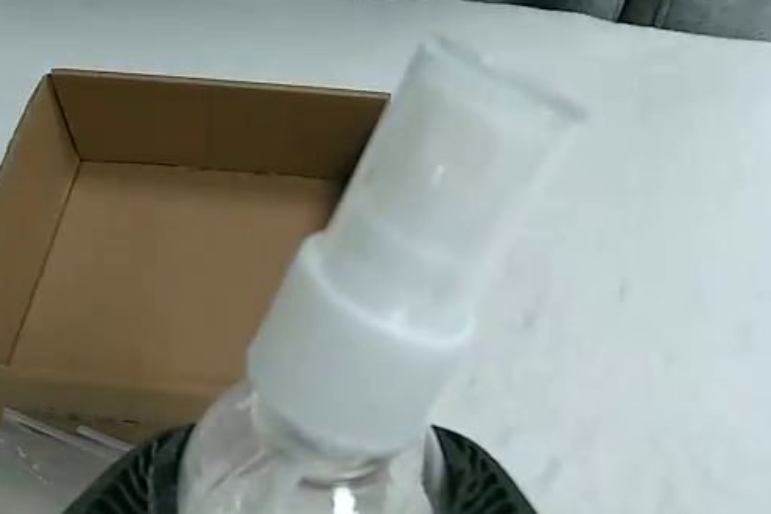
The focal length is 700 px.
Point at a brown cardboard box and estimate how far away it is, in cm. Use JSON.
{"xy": [153, 203], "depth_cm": 34.8}
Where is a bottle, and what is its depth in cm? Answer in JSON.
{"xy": [312, 496], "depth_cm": 11.2}
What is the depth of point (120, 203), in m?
0.347
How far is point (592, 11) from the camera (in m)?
0.455
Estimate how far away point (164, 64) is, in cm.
41.7
